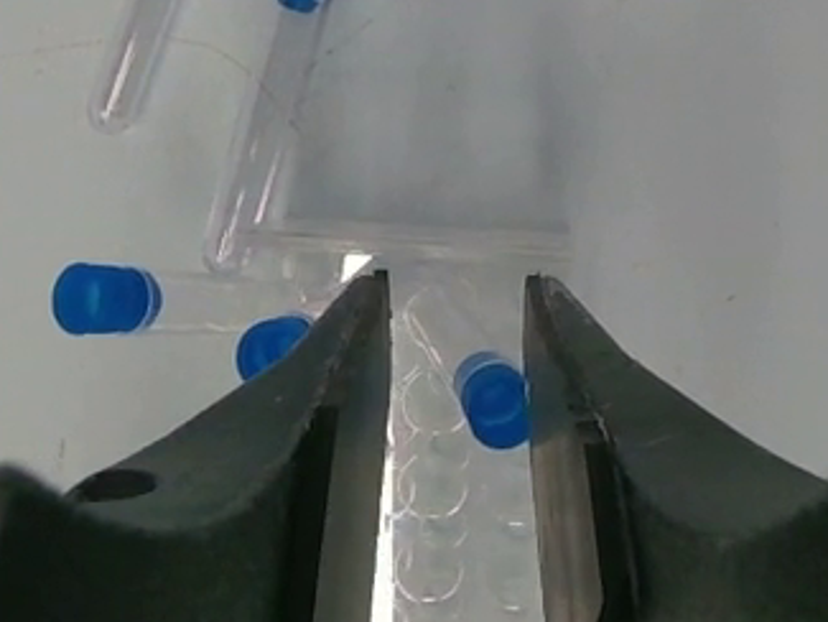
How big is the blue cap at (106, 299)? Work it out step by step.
True size ≈ 1.9 cm
Edge pixels: (54, 299), (161, 299)
Size in the image = 161 − 54 = 107 px
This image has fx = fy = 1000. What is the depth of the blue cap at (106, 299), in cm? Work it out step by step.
Depth = focal length × true size / size in the image = 1000 × 1.9 / 107 = 17.8 cm
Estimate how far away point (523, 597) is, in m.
0.25
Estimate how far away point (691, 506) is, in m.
0.07
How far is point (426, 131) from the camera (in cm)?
25.1
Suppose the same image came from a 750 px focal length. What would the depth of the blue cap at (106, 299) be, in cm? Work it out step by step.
Depth = focal length × true size / size in the image = 750 × 1.9 / 107 = 13.3 cm
